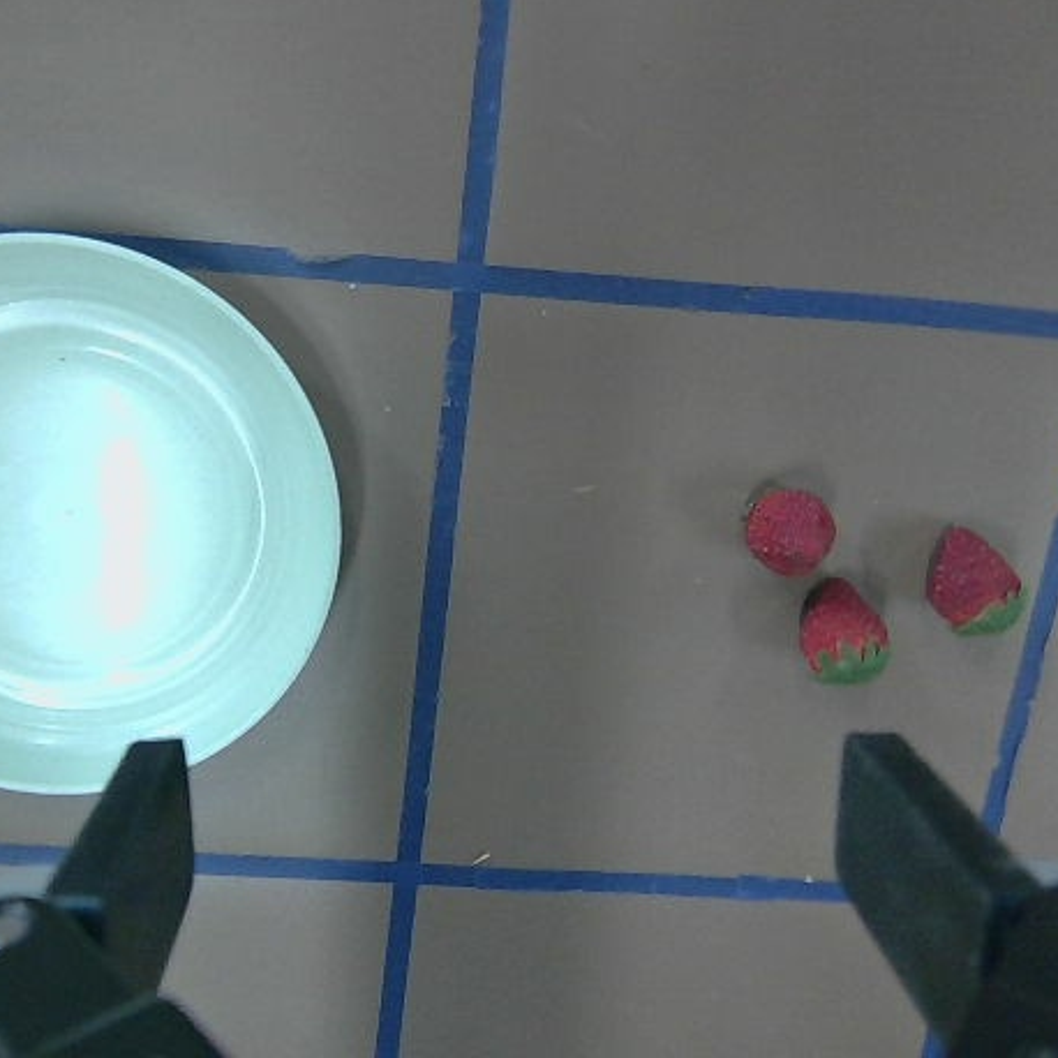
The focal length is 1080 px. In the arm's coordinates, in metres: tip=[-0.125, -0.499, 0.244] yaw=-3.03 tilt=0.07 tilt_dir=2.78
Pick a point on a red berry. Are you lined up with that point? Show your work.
Red berry: at (788, 525)
Spot straight below the gripper: (439, 449)
Offset right in the image: about 0.123 m
Offset up in the image: about -0.026 m
Image right, in the arm's axes = (cos(yaw), sin(yaw)) = (cos(-3.03), sin(-3.03)) = (-0.994, -0.111)
Image up, in the arm's axes = (-sin(yaw), cos(yaw)) = (0.111, -0.994)
Move = offset right * image right + offset up * image up = 0.123 * (-0.994, -0.111) + (-0.026) * (0.111, -0.994) = (-0.125, 0.012) m
New position = tip + move = (-0.125, -0.499) + (-0.125, 0.012) = (-0.250, -0.487) m
Distance to move = sqrt((-0.125)^2 + 0.012^2) = 0.126 m
Lined up (within 0.02 m)? 0.126 >= 0.02, so no
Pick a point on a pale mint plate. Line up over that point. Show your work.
Pale mint plate: at (49, 497)
Spot straight below the gripper: (439, 449)
Offset right in the image: about -0.142 m
Offset up in the image: about -0.012 m
Image right, in the arm's axes = (cos(yaw), sin(yaw)) = (cos(-3.03), sin(-3.03)) = (-0.994, -0.111)
Image up, in the arm's axes = (-sin(yaw), cos(yaw)) = (0.111, -0.994)
Move = offset right * image right + offset up * image up = -0.142 * (-0.994, -0.111) + (-0.012) * (0.111, -0.994) = (0.140, 0.028) m
New position = tip + move = (-0.125, -0.499) + (0.140, 0.028) = (0.015, -0.471) m
Distance to move = sqrt(0.140^2 + 0.028^2) = 0.143 m
Lined up before the move (within 0.02 m)? 0.143 >= 0.02, so no
